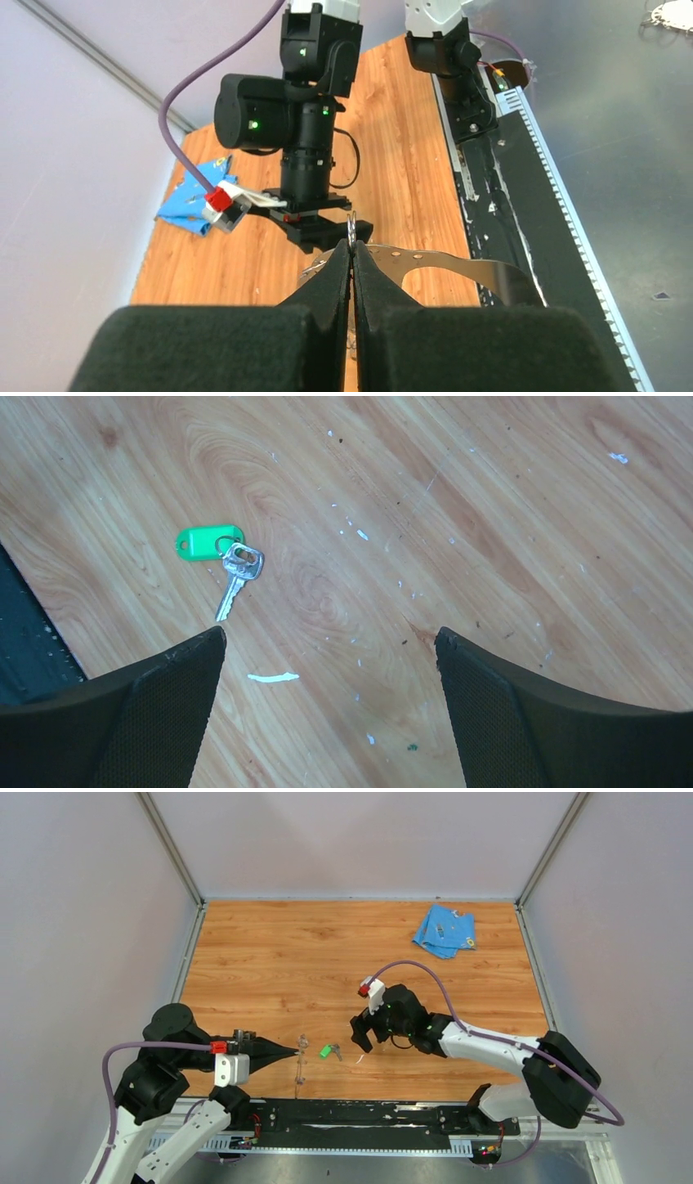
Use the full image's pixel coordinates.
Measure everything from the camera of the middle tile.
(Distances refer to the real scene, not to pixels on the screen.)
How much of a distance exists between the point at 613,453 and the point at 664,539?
0.056m

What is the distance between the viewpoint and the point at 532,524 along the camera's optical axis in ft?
0.673

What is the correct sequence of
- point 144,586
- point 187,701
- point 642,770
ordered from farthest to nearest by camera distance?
point 144,586 > point 187,701 > point 642,770

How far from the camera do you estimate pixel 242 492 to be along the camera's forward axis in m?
0.234

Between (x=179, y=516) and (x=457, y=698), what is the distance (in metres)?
0.212

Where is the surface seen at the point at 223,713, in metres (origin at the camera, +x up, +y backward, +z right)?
(-0.080, -0.228, -0.078)

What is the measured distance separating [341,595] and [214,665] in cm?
10.0

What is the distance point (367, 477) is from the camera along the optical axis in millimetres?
221

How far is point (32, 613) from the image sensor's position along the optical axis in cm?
25.4

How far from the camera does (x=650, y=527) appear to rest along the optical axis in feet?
0.642

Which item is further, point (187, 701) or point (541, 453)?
point (541, 453)

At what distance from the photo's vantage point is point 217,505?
0.236 m

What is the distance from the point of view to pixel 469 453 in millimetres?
213

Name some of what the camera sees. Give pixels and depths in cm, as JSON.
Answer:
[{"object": "green-tagged key", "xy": [241, 564], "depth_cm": 22.8}]

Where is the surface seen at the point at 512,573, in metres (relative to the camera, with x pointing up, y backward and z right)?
(0.010, -0.206, 0.099)

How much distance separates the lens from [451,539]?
212 millimetres

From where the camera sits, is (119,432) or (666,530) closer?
(666,530)

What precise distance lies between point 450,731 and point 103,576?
254 millimetres
